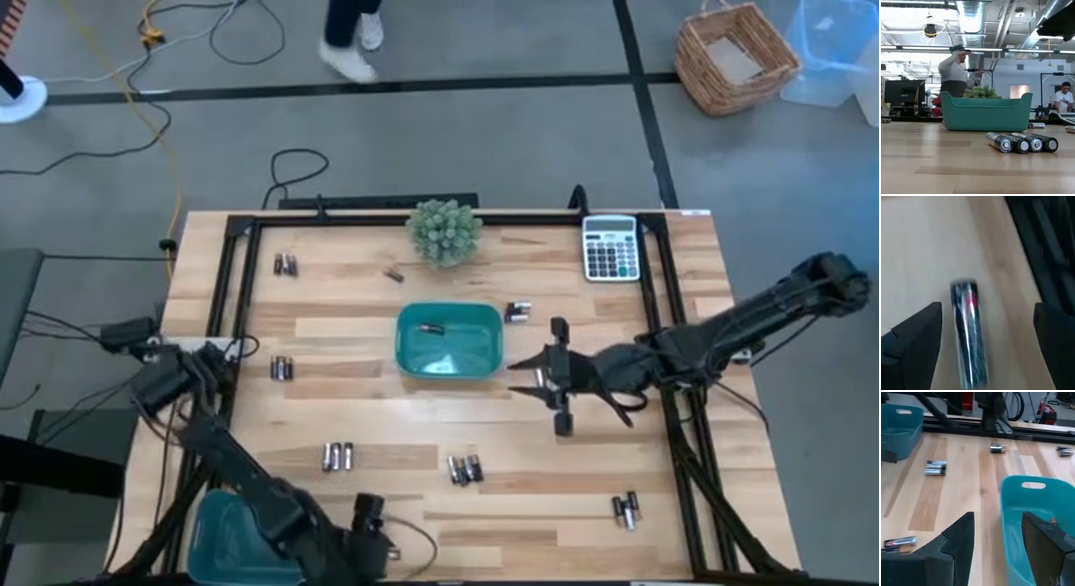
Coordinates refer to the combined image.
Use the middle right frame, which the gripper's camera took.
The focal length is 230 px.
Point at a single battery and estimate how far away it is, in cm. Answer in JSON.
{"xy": [969, 333], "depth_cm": 11.2}
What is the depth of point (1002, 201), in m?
0.14
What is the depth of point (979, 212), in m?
0.14
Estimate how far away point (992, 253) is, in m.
0.13
